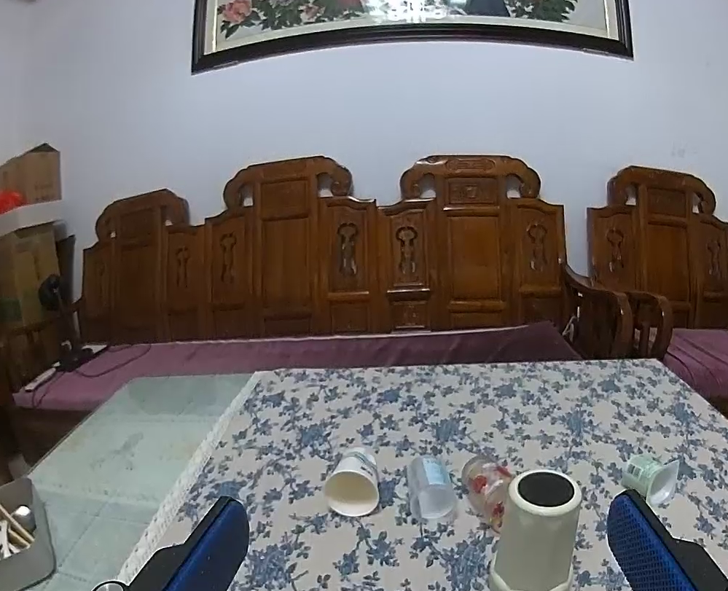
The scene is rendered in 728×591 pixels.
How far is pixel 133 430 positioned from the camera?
0.812 metres

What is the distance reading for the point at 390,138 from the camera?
1.661m

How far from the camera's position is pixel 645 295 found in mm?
1072

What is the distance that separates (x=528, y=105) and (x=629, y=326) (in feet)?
3.288

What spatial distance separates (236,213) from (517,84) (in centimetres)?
121.1

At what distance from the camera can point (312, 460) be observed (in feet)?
2.182

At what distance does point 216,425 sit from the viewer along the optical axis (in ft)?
2.606

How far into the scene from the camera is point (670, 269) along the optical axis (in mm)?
1500

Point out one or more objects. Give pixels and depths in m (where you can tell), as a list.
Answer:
- white paper cup (353,484): 0.526 m
- bare glass tabletop (139,445)
- pale green cup (535,543): 0.327 m
- green-printed cup (652,476): 0.448 m
- clear plastic cup (433,487)

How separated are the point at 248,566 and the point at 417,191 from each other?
1443mm

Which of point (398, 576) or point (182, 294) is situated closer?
point (398, 576)

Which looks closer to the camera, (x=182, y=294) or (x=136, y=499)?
(x=136, y=499)

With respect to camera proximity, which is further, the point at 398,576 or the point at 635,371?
the point at 635,371

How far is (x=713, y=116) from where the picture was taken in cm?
140.9

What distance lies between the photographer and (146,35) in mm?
1685

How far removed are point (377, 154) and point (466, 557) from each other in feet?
4.933

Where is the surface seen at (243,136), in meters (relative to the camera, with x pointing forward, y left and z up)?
(1.735, 0.506, 0.665)

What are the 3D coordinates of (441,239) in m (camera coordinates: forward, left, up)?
(1.644, -0.284, 0.212)
